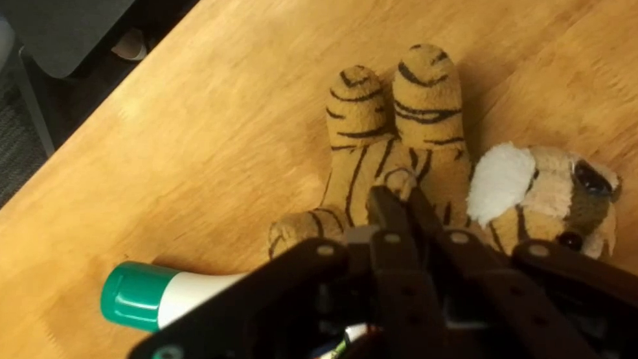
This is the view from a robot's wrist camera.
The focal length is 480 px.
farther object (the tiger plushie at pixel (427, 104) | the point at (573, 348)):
the tiger plushie at pixel (427, 104)
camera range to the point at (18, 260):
32 centimetres
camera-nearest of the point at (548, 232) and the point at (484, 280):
the point at (484, 280)
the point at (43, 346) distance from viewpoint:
32 centimetres
